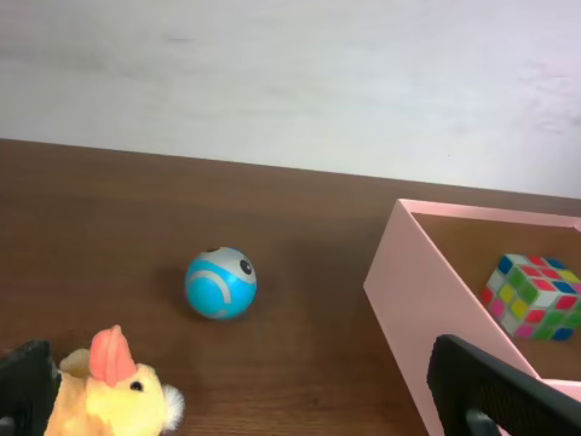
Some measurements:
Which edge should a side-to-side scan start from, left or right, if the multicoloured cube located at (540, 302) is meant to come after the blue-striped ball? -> left
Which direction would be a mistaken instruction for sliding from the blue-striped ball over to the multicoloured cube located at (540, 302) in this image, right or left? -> left
